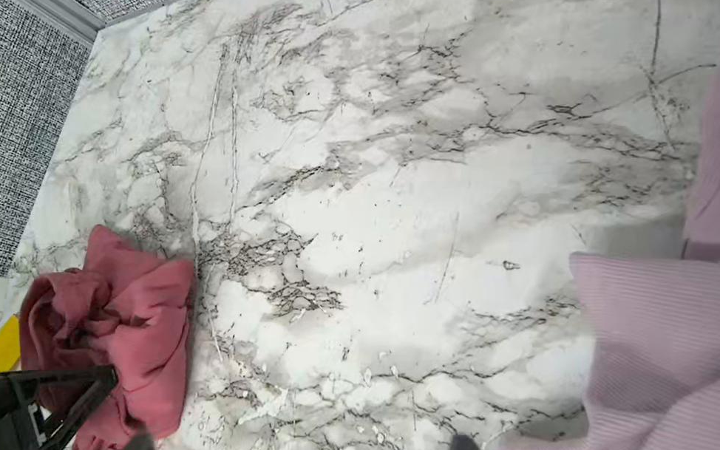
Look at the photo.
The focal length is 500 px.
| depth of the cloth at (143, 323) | 0.385 metres. |
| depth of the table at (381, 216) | 0.347 metres. |
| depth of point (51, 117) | 0.726 metres. |
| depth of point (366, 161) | 0.367 metres. |
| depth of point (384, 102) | 0.373 metres. |
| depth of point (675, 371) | 0.205 metres. |
